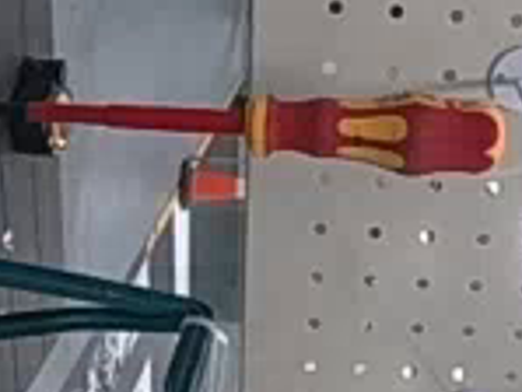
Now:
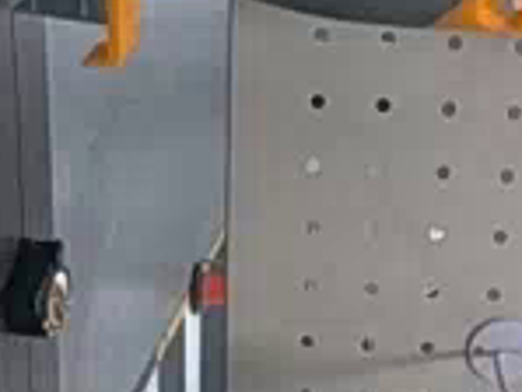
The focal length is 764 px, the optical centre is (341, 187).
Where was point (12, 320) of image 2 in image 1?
[17, 135]
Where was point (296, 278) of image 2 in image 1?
[322, 0]
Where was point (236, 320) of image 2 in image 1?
[262, 45]
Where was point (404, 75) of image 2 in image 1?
out of view
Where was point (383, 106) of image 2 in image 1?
out of view
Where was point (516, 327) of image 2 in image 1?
out of view
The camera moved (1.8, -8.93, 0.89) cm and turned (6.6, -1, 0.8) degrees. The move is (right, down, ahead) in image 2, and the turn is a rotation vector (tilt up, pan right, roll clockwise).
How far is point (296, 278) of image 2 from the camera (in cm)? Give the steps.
In image 1: (322, 0)
Lens distortion: small
Without the rotation = (322, 0) rotated by (-6.6, 1, -0.8) degrees = (334, 91)
Parallax in y = 91 - 278 = -187 px
Pixels from centre = 91 - 187 = -96 px
Depth = (focal length · move down - pixels from centre · move ahead) / parallax = (764 · (-8.93) - (-96) · 0.89) / (-187) = (-6822.52 - (-85.44)) / (-187) = -6737.08 / (-187) = 36.0 cm
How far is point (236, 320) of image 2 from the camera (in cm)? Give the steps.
In image 1: (262, 45)
Lens distortion: small
Without the rotation = (262, 45) rotated by (-6.6, 1, -0.8) degrees = (275, 136)
Parallax in y = 136 - 320 = -184 px
Pixels from centre = 136 - 187 = -51 px
Depth = (focal length · move down - pixels from centre · move ahead) / parallax = (764 · (-8.93) - (-51) · 0.89) / (-184) = (-6822.52 - (-45.39)) / (-184) = -6777.13 / (-184) = 36.8 cm
